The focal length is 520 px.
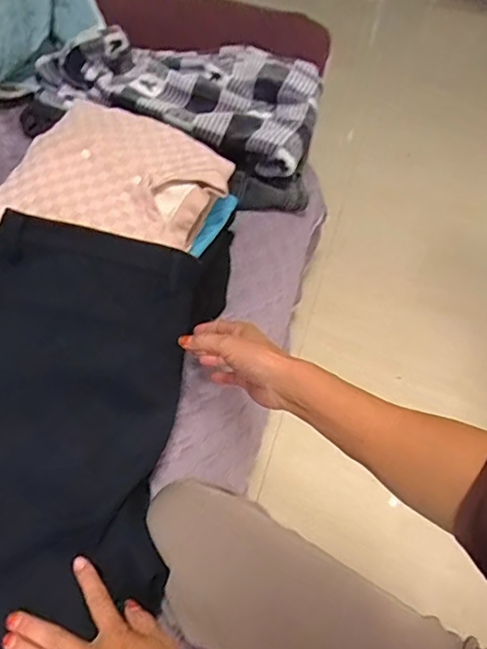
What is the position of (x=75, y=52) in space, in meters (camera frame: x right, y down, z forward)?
(-0.282, -0.456, 0.867)

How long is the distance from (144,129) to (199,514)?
49.3cm

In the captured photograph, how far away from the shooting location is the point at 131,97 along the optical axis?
2.920ft

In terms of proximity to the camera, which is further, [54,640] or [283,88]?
[283,88]

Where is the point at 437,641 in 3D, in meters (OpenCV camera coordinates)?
(0.176, 0.288, 0.471)

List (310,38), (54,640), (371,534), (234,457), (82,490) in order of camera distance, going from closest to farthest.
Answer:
(54,640)
(82,490)
(234,457)
(371,534)
(310,38)

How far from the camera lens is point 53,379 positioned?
0.529 m

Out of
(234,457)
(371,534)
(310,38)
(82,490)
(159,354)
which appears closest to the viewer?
(82,490)

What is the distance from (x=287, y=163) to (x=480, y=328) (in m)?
0.738

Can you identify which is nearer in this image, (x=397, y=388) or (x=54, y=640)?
(x=54, y=640)

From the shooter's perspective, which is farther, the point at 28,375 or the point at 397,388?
the point at 397,388

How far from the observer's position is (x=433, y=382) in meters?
1.097

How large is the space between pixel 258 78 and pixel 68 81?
329 mm

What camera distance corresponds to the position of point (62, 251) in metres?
0.552

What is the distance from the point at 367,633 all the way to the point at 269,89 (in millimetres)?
828

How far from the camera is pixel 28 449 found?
20.10 inches

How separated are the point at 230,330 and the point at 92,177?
0.279 m

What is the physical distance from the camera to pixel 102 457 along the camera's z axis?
0.524 m

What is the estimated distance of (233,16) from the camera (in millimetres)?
1135

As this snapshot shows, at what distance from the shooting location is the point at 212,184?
2.107 feet

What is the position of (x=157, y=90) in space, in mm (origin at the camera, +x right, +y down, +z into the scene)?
(-151, -409, 904)

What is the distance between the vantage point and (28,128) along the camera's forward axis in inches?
35.03

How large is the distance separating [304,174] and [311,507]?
23.90 inches
